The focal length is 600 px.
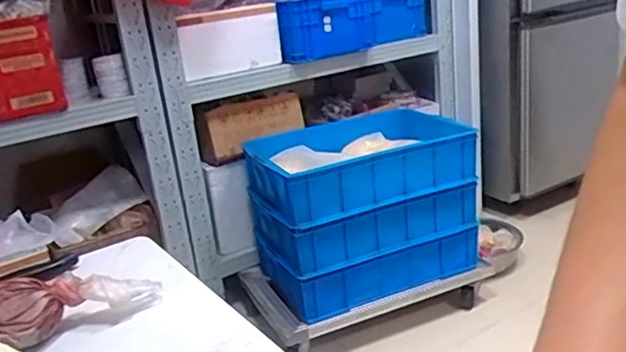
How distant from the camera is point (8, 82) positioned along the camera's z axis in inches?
56.91

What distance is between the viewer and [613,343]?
9.30 inches

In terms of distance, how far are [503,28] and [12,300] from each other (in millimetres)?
2152

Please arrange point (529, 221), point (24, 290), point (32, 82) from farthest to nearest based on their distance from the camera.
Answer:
point (529, 221) → point (32, 82) → point (24, 290)

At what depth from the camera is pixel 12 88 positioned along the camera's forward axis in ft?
4.793

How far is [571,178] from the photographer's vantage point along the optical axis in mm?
2579

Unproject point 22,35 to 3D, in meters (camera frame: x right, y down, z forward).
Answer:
(-0.666, -0.321, 1.365)

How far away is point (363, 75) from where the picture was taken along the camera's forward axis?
2.499 m

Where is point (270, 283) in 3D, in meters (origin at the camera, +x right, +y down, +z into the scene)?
(-0.140, 0.354, 1.966)

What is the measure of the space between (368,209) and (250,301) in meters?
0.606

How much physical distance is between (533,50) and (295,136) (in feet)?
3.480

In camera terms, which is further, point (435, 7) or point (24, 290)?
point (435, 7)

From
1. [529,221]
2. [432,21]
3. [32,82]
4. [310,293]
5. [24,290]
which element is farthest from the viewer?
[529,221]

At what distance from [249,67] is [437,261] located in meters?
0.844

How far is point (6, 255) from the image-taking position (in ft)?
1.817

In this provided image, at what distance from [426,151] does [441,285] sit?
44.7 cm

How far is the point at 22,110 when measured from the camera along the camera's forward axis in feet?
4.829

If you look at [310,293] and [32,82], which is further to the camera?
[310,293]

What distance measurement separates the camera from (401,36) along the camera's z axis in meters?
2.220

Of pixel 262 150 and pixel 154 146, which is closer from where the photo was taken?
pixel 154 146

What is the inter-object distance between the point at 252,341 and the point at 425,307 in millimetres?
1541

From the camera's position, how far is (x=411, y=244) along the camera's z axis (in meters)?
1.823

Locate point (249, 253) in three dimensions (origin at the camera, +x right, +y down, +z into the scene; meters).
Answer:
(-0.220, 0.266, 2.061)
